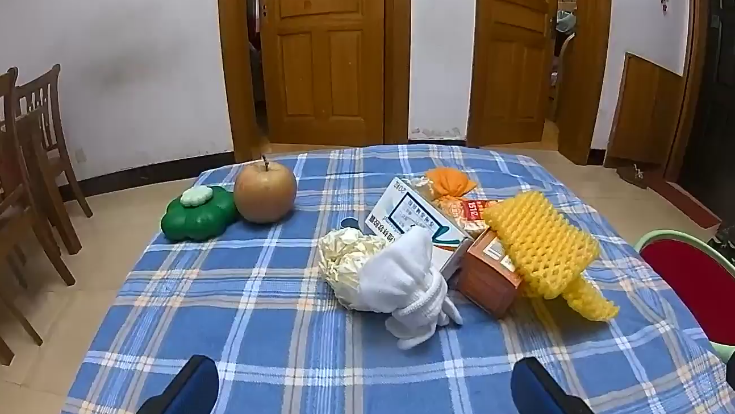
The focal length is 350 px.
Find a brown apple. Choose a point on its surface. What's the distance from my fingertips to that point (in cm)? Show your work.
Where the fingertips would meet: at (366, 348), depth ≈ 13.1 cm
Brown apple: at (265, 185), depth ≈ 33.5 cm
Ahead = object depth - fingertip depth = 33.5 - 13.1 = 20.4 cm
Right of the fingertips ≈ -10.1 cm
Down from the fingertips ≈ -10.7 cm
Straight-line distance = √(ahead² + right² + down²) = √(20.4² + (-10.1)² + (-10.7)²) = 25.2 cm
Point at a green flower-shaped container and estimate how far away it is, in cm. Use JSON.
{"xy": [205, 222], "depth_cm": 33.6}
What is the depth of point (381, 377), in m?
0.212
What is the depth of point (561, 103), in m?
2.133
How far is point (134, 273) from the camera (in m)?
0.293
